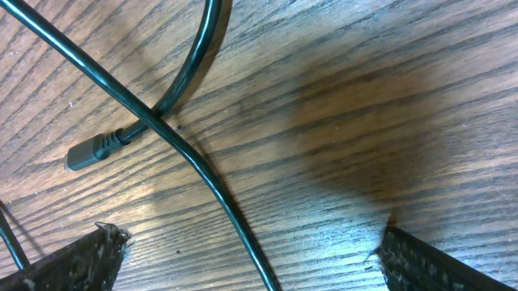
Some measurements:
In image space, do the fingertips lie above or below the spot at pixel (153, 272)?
above
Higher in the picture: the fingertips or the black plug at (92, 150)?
the black plug at (92, 150)
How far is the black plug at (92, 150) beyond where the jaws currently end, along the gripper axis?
0.024m
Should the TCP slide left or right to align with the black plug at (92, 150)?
left
